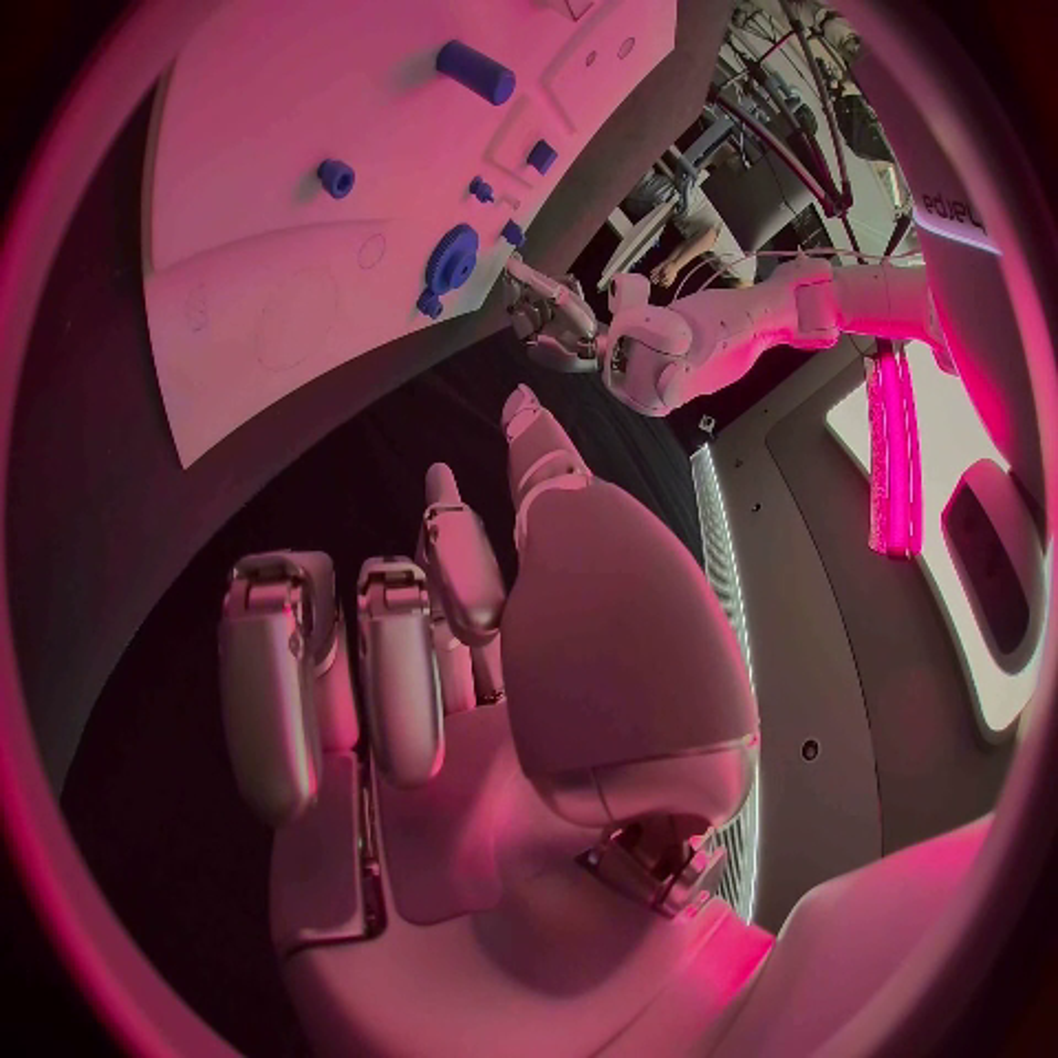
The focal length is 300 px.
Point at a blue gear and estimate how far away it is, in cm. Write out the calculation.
Location: (452, 258)
Endpoints: (433, 289), (473, 230)
Apparent size = √((473 - 433)² + (289 - 230)²) = 71 px
Real size ≈ 5.7 cm
Depth = focal length × real size / apparent size = 300 × 5.7 / 71 = 24.1 cm
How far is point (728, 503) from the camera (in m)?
1.907
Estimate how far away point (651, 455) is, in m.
2.027
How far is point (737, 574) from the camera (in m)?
1.549
